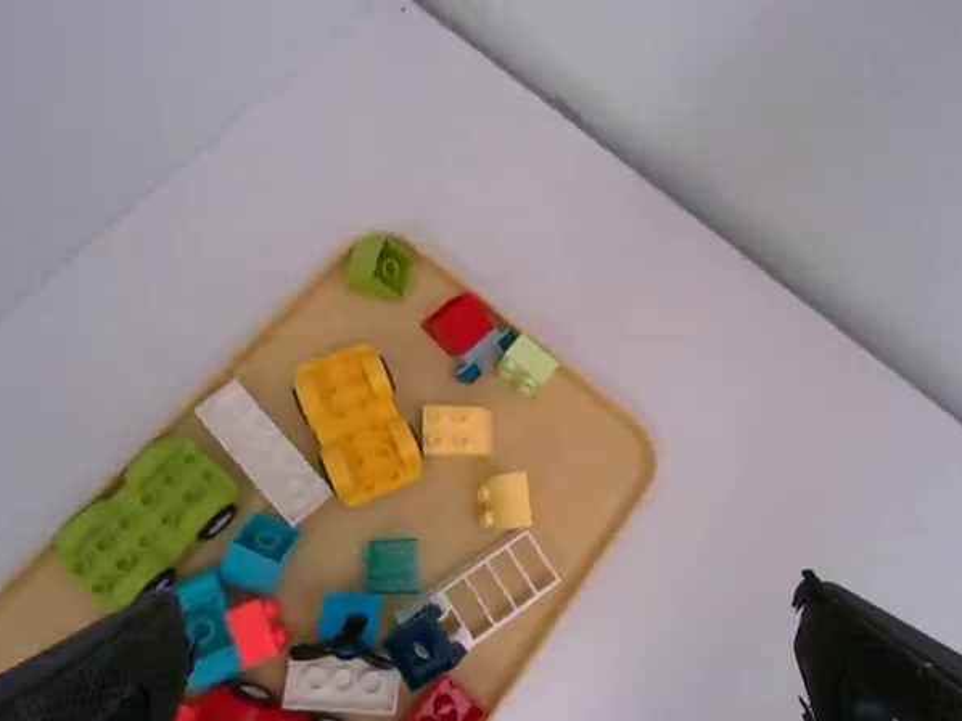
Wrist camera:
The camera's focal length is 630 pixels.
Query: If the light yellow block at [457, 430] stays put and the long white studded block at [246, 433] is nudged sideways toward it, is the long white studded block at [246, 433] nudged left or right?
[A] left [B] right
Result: B
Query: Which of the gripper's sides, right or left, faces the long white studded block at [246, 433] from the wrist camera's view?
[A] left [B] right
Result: A
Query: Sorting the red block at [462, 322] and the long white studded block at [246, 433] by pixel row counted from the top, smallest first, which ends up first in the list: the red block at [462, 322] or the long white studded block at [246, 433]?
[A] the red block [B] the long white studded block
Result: A
